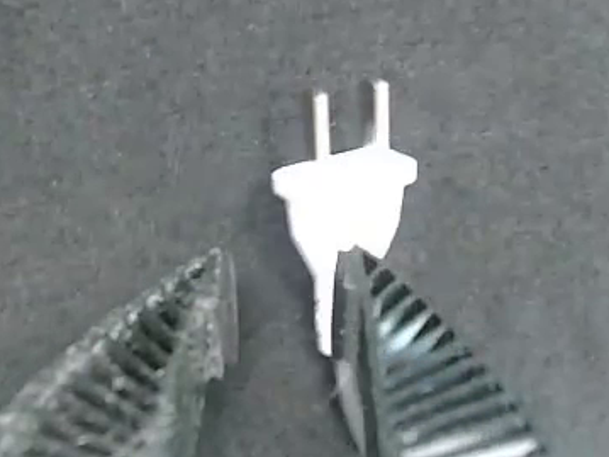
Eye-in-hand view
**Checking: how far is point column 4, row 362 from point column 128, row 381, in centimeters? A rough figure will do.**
5 cm or so.

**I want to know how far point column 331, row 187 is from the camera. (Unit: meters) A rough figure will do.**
I'd estimate 0.14 m.

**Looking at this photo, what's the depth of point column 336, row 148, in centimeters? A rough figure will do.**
15 cm.

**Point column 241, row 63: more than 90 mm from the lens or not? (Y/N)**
Y

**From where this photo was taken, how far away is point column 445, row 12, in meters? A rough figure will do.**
It's roughly 0.15 m from the lens.

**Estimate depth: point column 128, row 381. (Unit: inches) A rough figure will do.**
Close to 4 in.

